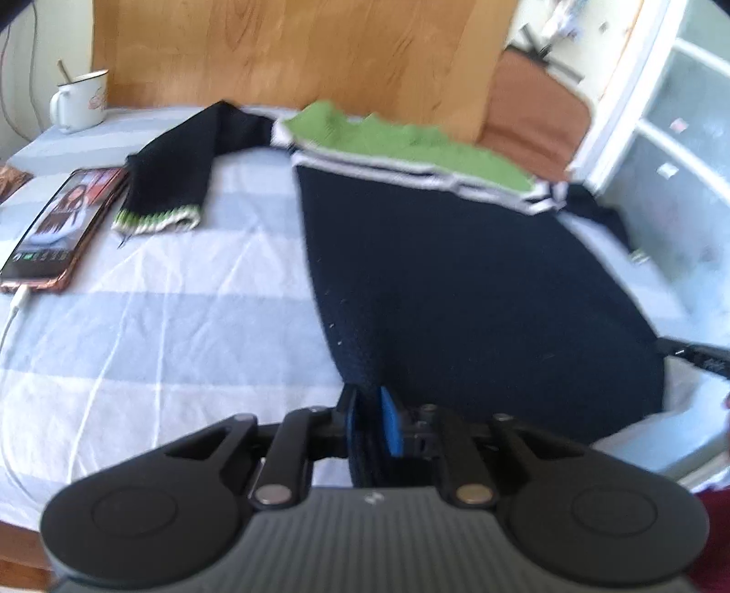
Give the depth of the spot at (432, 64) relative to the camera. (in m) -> ~0.488 m
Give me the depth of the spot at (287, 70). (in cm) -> ~45.0 cm
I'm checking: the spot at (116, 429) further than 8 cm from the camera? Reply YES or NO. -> YES
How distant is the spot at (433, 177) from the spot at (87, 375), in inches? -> ~15.0 in
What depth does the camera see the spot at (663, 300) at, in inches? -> ~16.8 in
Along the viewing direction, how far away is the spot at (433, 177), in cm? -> ~37.5 cm
